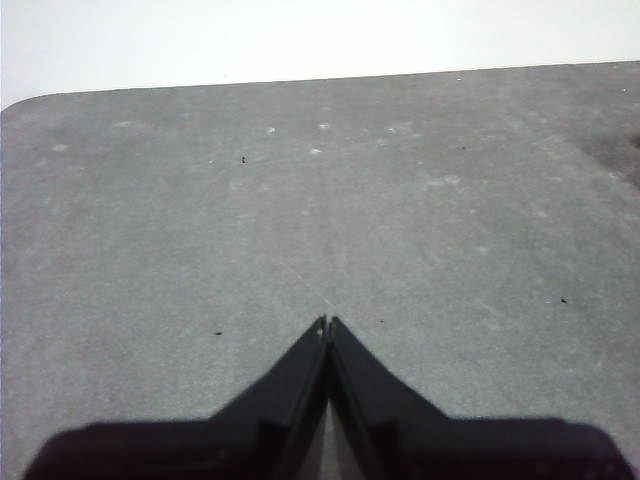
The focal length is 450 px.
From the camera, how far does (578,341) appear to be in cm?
26.3

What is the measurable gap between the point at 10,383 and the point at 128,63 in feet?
1.746

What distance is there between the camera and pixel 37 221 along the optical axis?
1.250 ft

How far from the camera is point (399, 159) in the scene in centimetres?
46.4

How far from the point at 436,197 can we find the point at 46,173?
38.1 cm

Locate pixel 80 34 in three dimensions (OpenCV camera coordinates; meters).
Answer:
(-0.337, -0.282, 0.622)

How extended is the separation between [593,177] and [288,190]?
0.929 feet

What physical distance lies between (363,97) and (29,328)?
0.489 meters

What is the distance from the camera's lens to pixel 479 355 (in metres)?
0.257

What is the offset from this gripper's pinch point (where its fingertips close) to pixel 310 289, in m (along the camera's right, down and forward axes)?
(-0.011, 0.006, 0.172)

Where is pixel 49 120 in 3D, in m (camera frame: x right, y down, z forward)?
(-0.354, -0.153, 0.581)

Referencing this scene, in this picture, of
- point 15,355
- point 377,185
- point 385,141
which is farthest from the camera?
point 385,141

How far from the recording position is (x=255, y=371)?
25.1 centimetres

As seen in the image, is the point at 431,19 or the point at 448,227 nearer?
the point at 448,227

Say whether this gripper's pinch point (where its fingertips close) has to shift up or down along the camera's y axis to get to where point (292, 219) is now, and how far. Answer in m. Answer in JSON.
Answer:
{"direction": "up", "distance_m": 0.045}

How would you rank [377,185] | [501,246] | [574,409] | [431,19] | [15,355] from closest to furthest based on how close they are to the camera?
1. [574,409]
2. [15,355]
3. [501,246]
4. [377,185]
5. [431,19]

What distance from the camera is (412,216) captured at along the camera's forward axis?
37.6 cm

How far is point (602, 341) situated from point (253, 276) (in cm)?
22.0

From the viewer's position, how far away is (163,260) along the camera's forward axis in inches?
13.13

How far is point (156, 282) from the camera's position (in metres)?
0.314

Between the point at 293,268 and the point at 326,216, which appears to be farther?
the point at 326,216

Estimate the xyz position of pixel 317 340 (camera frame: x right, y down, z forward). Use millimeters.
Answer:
(-2, 25, 113)

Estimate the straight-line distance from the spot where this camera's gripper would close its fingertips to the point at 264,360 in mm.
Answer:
135

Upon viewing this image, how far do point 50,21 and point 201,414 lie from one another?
2.031 ft

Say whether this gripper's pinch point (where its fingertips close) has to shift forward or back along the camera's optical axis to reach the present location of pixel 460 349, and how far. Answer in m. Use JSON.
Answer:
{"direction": "forward", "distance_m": 0.128}

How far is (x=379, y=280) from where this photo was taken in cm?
31.1

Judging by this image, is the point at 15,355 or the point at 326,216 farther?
the point at 326,216
